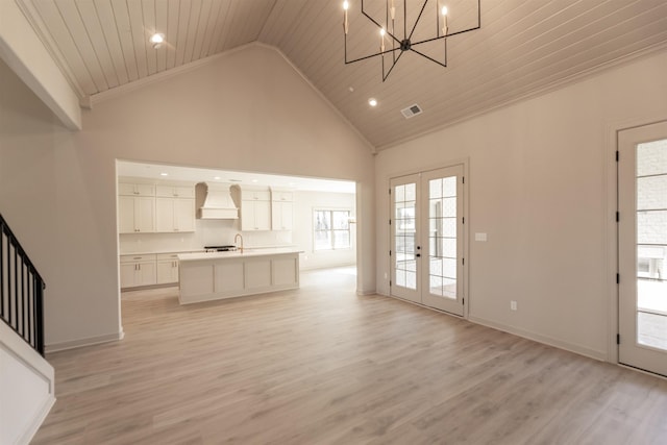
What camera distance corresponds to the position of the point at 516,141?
391cm

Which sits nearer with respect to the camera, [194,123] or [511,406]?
[511,406]

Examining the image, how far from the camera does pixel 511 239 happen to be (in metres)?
3.99

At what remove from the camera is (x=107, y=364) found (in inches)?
126

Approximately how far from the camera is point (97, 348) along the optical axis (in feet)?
11.9

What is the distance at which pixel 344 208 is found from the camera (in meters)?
11.3

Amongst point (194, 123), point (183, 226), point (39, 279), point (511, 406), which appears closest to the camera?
point (511, 406)

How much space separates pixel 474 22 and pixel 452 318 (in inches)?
156

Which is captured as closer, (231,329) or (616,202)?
(616,202)

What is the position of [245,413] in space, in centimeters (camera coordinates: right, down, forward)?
(-71, 154, 237)

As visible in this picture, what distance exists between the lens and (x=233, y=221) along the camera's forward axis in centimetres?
875

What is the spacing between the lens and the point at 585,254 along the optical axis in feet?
10.9

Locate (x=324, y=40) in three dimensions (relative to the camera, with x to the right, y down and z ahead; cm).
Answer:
(-13, -275, 444)

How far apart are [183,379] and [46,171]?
118 inches

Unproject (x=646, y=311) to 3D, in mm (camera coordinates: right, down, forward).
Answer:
(3120, 883, 2936)

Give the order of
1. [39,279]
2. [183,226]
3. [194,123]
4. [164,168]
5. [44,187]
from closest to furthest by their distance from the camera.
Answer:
[39,279] < [44,187] < [194,123] < [164,168] < [183,226]

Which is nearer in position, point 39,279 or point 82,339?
point 39,279

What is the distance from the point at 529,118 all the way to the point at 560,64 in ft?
2.12

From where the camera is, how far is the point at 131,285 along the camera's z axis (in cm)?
682

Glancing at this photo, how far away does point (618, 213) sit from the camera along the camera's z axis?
3072 mm

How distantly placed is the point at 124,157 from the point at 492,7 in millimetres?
4730

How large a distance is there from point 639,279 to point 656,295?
0.18 meters

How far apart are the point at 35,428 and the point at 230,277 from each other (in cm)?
390
